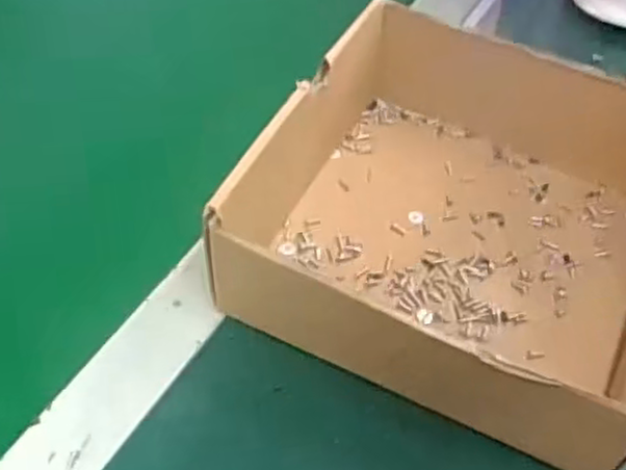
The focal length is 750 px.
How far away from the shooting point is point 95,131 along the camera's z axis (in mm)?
786

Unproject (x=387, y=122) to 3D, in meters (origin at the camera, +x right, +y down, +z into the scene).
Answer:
(0.046, -0.070, 0.471)

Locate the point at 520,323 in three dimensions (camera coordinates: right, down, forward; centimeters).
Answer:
(10.5, 4.5, 38.2)

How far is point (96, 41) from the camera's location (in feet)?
2.529

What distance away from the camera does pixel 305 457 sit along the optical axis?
330mm

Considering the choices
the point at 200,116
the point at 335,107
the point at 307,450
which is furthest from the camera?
the point at 200,116

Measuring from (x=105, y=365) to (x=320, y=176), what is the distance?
0.540ft

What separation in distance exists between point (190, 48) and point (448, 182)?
45.7 cm

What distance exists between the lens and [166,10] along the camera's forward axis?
79.1 cm

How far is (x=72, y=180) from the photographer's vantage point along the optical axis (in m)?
0.779

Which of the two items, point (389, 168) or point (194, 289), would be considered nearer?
point (194, 289)

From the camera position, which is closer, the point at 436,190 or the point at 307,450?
the point at 307,450

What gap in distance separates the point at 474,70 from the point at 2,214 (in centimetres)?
50.4

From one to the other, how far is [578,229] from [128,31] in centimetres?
53.6

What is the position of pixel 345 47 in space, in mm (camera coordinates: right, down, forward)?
(17, -101, 405)

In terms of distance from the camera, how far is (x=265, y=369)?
0.355m

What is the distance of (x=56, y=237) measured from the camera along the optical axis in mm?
772

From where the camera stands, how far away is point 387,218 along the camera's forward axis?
1.381 ft

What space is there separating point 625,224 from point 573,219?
0.028 meters

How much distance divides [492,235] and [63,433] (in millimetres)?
244

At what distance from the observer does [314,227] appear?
1.348 ft

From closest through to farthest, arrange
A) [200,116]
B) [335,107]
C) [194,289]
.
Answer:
1. [194,289]
2. [335,107]
3. [200,116]

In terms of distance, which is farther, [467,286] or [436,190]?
[436,190]
